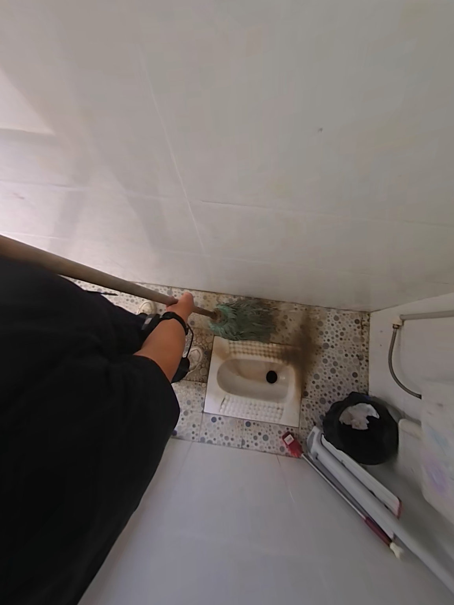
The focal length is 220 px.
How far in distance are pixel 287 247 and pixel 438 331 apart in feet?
2.736

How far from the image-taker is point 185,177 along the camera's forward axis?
16.29 inches

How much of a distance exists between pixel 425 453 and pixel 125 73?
1145mm

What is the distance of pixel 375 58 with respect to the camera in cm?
21.9

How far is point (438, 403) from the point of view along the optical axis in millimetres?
672

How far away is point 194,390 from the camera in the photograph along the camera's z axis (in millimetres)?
1177

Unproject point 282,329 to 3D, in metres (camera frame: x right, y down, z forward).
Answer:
(0.309, 0.150, 1.210)

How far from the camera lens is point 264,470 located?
984 millimetres

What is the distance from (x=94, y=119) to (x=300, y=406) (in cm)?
131.7

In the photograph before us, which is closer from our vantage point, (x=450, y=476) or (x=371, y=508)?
(x=450, y=476)

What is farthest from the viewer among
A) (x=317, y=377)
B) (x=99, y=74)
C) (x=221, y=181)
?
(x=317, y=377)

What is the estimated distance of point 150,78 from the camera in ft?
0.870

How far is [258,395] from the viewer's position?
121.4 cm

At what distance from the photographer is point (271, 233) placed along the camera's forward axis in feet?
1.788

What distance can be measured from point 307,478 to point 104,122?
4.150 feet

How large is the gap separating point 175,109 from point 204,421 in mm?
1209

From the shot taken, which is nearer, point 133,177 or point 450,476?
point 133,177

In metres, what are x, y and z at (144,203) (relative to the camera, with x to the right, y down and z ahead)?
(-0.192, -0.231, 0.508)

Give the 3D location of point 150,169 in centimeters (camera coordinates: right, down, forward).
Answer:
(-14.4, -24.9, 40.7)

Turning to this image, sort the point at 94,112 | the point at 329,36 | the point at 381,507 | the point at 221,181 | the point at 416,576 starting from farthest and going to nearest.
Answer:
the point at 381,507, the point at 416,576, the point at 221,181, the point at 94,112, the point at 329,36

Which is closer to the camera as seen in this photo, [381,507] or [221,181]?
[221,181]

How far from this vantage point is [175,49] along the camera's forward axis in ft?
0.767

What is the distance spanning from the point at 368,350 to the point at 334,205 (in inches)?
40.70
